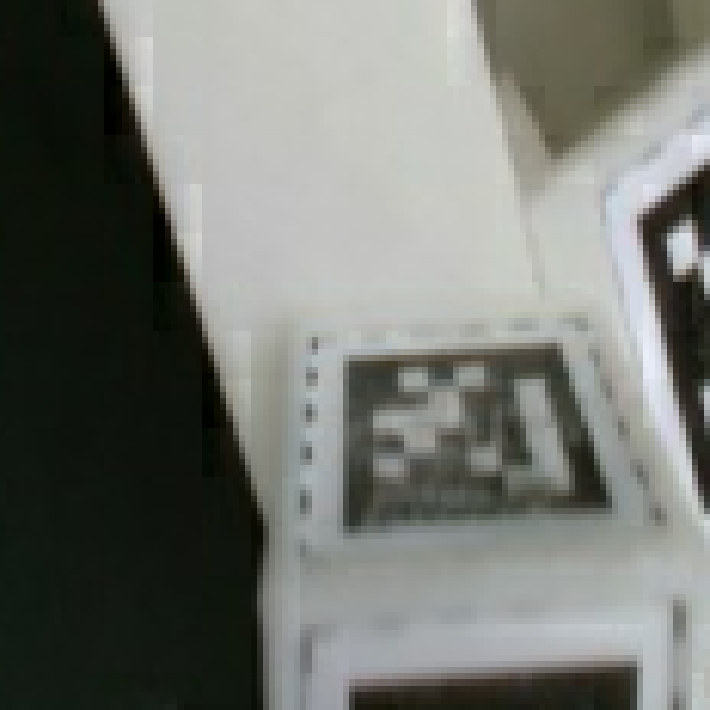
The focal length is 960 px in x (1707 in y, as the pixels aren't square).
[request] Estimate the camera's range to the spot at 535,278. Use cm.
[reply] 9.7 cm
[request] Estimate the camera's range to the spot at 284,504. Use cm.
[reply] 7.0 cm
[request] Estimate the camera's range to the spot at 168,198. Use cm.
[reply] 9.5 cm
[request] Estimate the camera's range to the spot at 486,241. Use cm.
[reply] 9.6 cm
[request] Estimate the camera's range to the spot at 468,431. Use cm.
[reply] 7.5 cm
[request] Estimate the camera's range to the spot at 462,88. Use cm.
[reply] 9.3 cm
